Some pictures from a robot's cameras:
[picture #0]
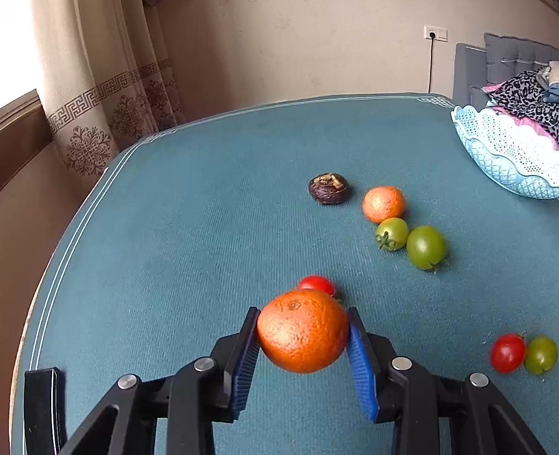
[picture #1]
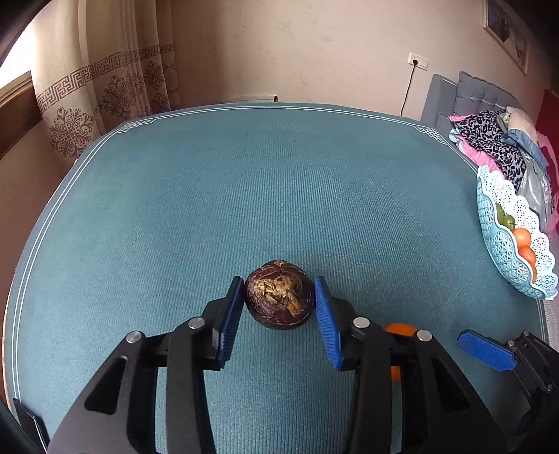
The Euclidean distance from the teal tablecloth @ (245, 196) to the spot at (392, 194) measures 16.1cm.
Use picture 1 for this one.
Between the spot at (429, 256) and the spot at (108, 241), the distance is 30.7cm.
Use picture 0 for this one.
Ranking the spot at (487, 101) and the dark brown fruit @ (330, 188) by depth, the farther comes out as the spot at (487, 101).
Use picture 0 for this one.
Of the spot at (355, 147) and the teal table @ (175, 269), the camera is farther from the spot at (355, 147).
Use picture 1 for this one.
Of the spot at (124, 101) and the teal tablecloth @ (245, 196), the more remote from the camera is the spot at (124, 101).
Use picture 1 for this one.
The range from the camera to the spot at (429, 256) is 16.7cm.
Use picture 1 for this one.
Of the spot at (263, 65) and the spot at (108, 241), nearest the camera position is the spot at (108, 241).
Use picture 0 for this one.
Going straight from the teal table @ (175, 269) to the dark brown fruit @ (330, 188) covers 16.4cm.
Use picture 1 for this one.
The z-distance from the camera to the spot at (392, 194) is 21.6cm.
